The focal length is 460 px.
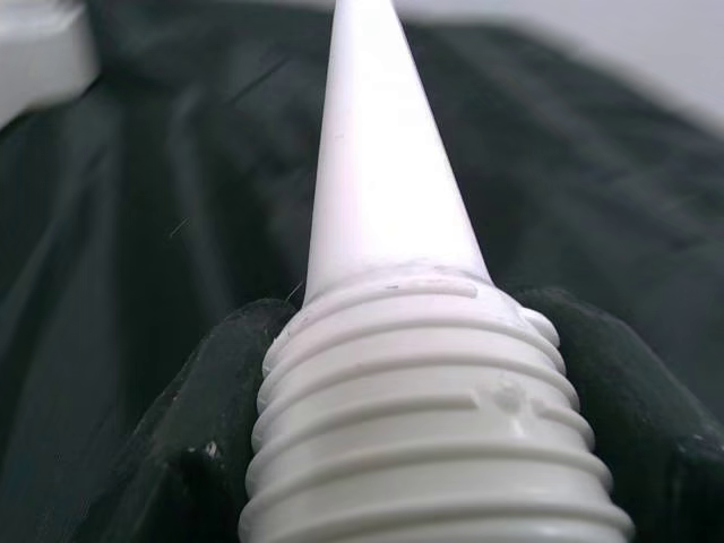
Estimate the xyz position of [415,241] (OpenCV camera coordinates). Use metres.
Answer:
(0.009, -0.004, 0.076)

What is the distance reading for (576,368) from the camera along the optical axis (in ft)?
0.225

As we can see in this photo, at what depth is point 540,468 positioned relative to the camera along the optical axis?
5.5 cm

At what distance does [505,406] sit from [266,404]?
0.032 meters

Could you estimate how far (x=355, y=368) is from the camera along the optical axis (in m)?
0.057

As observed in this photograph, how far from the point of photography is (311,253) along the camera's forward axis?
0.084 m

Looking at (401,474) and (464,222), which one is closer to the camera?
(401,474)

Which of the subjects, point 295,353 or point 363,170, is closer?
point 295,353

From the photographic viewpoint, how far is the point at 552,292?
79mm

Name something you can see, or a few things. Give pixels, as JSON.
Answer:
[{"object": "thread", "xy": [431, 454]}]

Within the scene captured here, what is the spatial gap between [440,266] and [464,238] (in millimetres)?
12

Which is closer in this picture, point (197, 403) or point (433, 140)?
point (197, 403)

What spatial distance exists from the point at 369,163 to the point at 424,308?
1.65 inches

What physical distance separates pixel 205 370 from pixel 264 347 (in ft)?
0.034

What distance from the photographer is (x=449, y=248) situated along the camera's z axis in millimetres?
77

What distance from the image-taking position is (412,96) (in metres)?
0.120

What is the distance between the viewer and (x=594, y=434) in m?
0.064

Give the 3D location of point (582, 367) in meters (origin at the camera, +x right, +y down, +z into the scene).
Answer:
(0.033, 0.015, 0.068)
